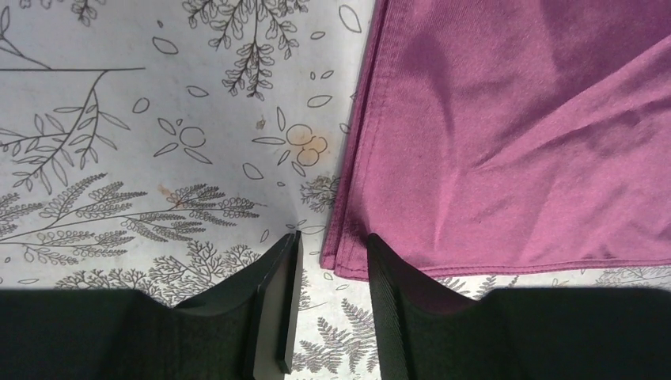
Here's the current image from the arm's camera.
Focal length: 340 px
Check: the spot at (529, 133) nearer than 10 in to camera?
Yes
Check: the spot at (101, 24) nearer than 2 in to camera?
No
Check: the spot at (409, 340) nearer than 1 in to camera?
No
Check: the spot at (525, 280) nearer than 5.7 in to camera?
No
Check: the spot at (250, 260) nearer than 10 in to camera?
Yes
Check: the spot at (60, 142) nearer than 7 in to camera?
Yes
